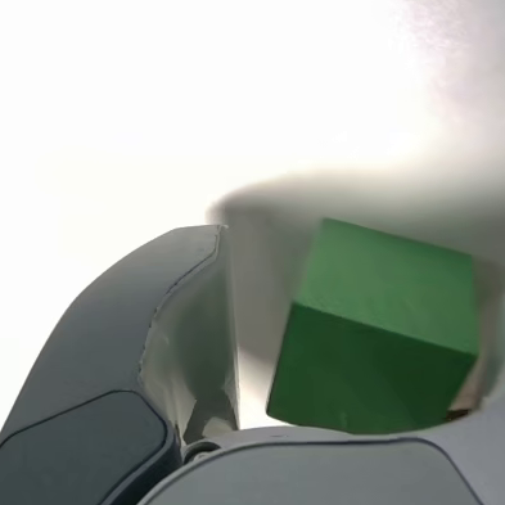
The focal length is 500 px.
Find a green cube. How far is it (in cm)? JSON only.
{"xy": [379, 334], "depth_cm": 10.3}
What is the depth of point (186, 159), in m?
0.143
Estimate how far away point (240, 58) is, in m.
0.123
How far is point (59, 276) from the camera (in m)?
0.189
